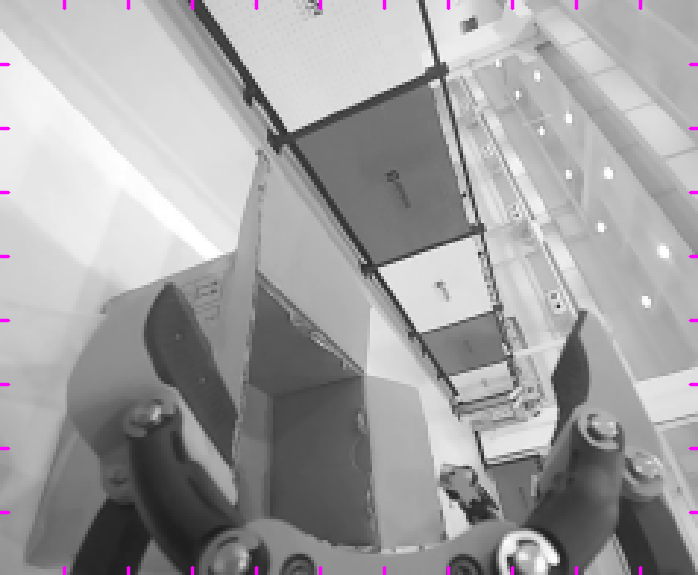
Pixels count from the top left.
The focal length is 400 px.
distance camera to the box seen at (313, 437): 1.9 feet.
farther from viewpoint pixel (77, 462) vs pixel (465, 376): Pixel (465, 376).
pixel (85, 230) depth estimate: 1.4 feet.
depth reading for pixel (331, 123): 8.2 feet.
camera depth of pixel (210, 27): 6.8 feet.
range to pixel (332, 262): 1.8 feet.
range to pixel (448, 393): 18.1 feet.
